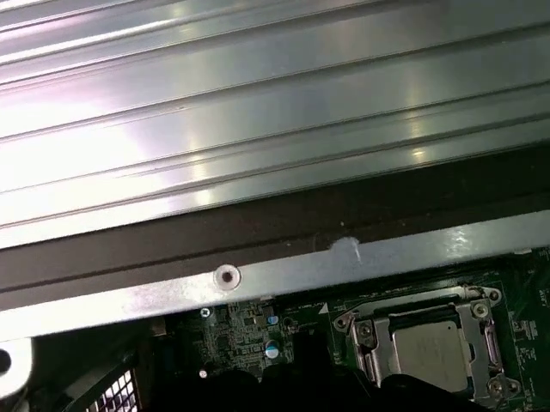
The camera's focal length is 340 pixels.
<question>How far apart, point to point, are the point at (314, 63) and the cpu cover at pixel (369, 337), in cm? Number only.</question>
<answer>18.5</answer>
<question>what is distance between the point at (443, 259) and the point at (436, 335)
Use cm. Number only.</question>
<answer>16.4</answer>
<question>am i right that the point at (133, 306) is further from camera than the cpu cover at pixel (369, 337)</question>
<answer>nope</answer>
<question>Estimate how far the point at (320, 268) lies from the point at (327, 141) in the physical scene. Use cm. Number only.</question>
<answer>18.3</answer>
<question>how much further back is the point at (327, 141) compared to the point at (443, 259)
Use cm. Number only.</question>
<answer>17.1</answer>
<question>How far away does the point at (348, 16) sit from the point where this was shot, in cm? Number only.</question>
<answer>23.5</answer>
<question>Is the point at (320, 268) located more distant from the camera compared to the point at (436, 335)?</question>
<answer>nope</answer>
